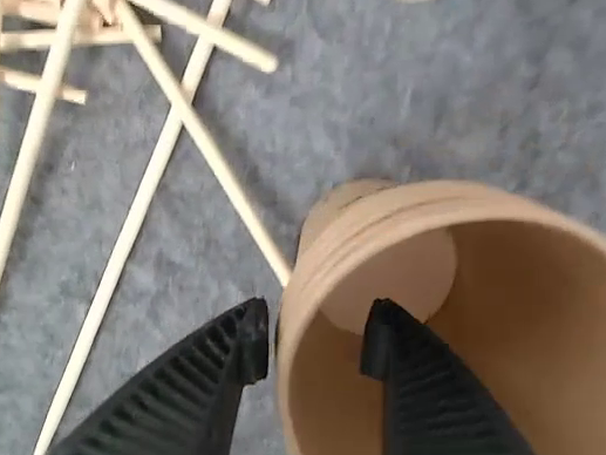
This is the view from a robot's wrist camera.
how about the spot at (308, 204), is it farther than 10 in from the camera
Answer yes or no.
No
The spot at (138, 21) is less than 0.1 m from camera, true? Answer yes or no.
No
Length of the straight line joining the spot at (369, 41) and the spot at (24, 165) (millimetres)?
Around 129 mm
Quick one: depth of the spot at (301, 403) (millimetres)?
Around 129 mm
